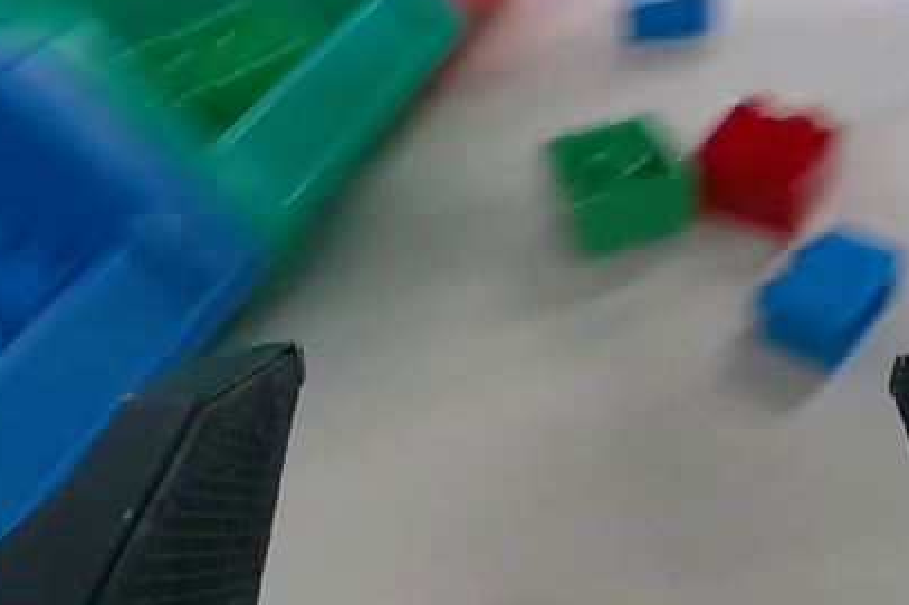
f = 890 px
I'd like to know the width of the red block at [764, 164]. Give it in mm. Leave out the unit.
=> 34
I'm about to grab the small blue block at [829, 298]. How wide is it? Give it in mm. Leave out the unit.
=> 24
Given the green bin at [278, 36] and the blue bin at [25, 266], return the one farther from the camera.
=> green bin
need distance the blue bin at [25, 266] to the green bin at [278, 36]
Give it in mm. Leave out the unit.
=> 100
